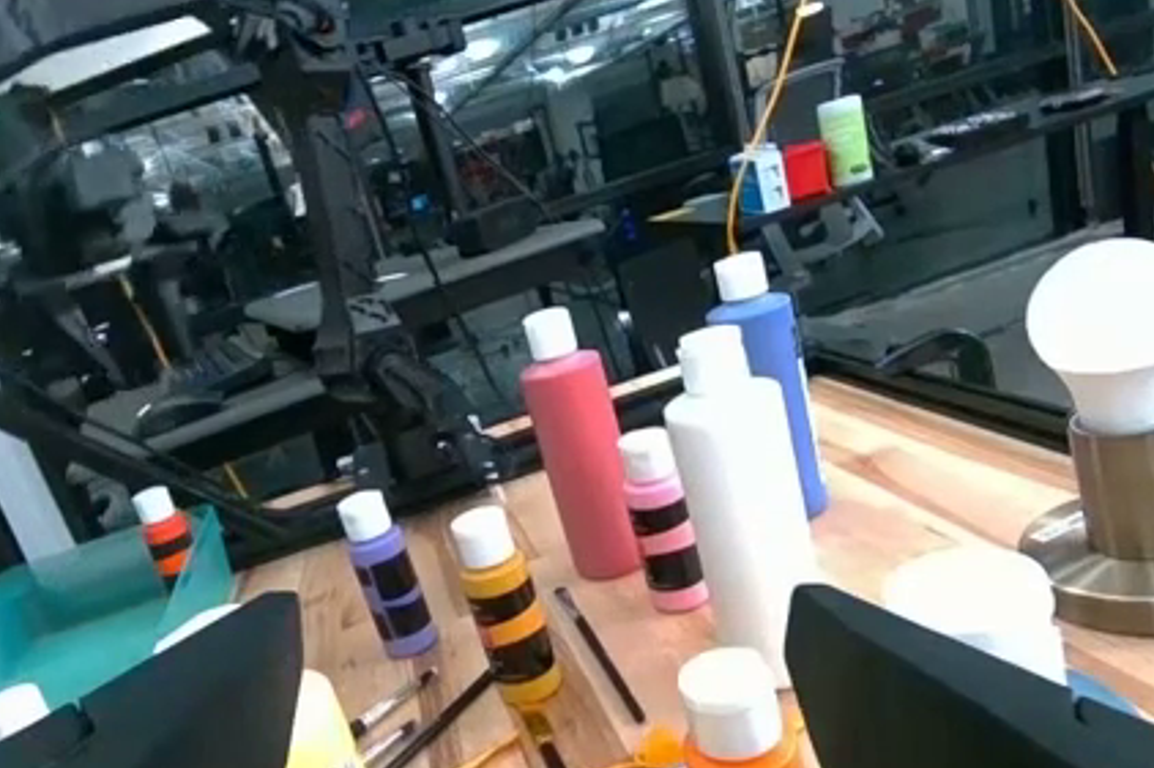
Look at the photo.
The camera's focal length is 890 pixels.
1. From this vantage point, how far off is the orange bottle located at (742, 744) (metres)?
0.247 metres.
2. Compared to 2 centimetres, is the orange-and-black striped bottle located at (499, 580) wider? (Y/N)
Y.
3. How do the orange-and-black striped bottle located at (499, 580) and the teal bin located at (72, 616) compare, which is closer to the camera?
The orange-and-black striped bottle.
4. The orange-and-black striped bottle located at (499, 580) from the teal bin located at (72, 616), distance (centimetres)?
48.3 centimetres.
